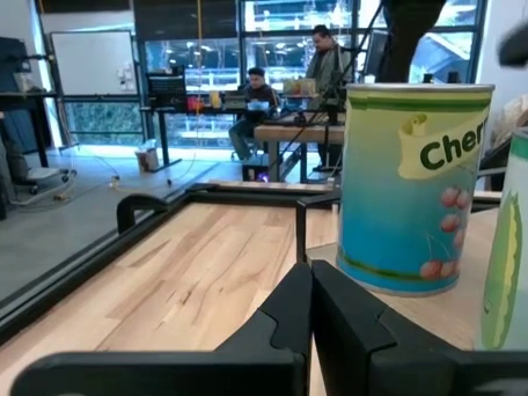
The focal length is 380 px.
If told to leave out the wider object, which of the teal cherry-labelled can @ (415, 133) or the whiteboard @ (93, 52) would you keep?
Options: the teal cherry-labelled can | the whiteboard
the teal cherry-labelled can
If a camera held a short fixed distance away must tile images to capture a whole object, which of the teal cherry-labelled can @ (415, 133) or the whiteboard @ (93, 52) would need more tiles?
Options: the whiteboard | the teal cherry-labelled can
the whiteboard
